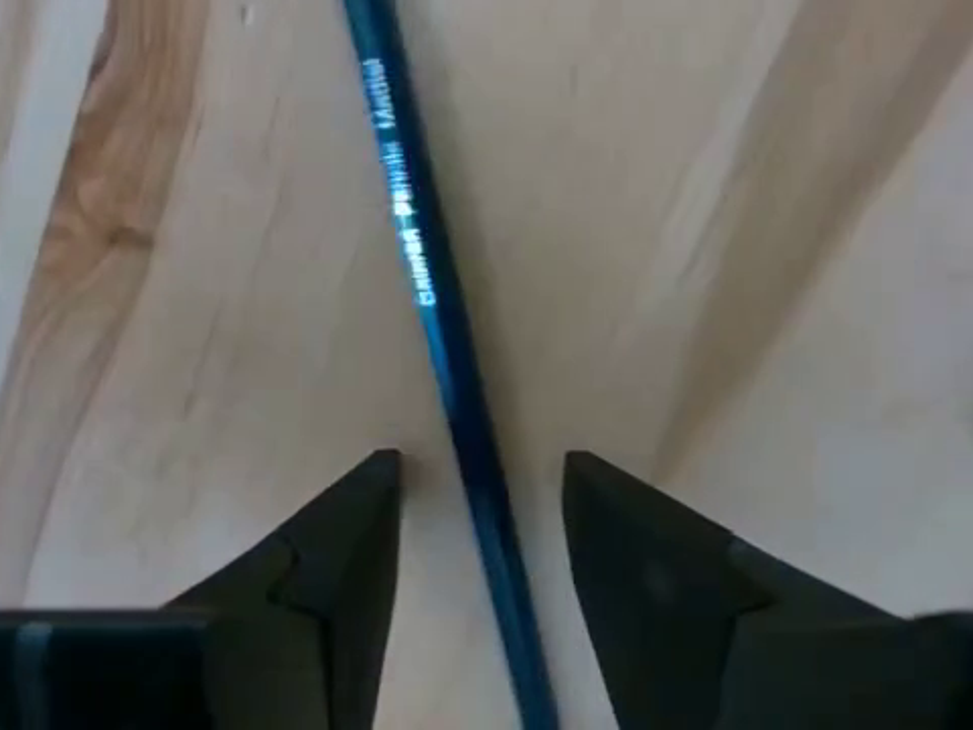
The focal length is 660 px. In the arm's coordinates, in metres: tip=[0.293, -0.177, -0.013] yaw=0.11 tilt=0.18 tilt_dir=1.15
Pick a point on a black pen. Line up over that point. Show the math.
Black pen: pixel (376, 33)
Going straight down, the gripper lands at: (492, 485)
Offset right in the picture ≈ -0.018 m
Offset up in the picture ≈ 0.067 m
Picture right, in the arm's axes = (cos(yaw), sin(yaw)) = (cos(0.11), sin(0.11)) = (0.994, 0.110)
Picture up, in the arm's axes = (-sin(yaw), cos(yaw)) = (-0.110, 0.994)
Move = offset right × picture right + offset up × picture up = -0.018 × (0.994, 0.110) + 0.067 × (-0.110, 0.994) = (-0.025, 0.065) m
Goal = tip + move = (0.293, -0.177) + (-0.025, 0.065) = (0.268, -0.112) m
Length of the move = √((-0.025)² + 0.065²) = 0.070 m
Lined up before moving (within 0.02 m)? 0.070 ≥ 0.02, so no
